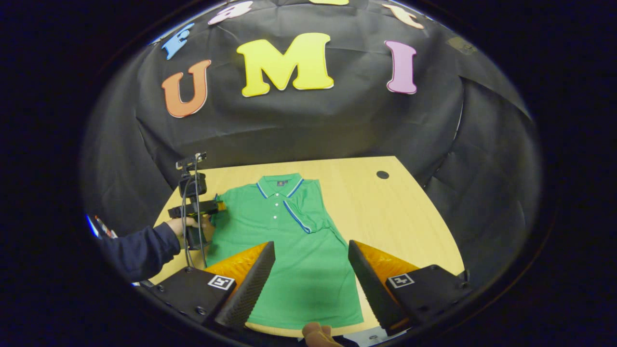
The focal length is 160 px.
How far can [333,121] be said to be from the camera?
58.3 centimetres

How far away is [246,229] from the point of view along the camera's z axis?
1.323 feet

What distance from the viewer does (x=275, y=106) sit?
20.77 inches

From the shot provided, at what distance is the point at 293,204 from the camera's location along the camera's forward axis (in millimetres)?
490

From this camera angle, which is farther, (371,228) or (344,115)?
(344,115)

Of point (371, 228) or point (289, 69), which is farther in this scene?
point (289, 69)

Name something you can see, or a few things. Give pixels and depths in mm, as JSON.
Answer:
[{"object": "table", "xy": [400, 217], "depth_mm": 413}, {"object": "shirt", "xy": [289, 250], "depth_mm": 351}]

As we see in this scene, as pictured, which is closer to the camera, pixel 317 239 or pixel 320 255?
pixel 320 255

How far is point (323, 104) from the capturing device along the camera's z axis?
53.1cm

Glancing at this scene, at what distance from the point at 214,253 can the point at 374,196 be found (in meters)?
0.552

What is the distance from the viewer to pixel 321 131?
61.4cm

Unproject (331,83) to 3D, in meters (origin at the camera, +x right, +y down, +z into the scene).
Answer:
(0.083, -0.401, 0.475)

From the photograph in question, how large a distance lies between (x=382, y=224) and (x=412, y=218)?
11.8 cm

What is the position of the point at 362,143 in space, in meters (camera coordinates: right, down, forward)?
(0.245, -0.179, 0.663)

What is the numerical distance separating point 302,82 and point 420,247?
28.61 inches

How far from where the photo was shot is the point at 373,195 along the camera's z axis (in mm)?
506

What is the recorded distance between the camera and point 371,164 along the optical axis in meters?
0.674

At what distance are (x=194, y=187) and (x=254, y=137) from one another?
39.8 cm
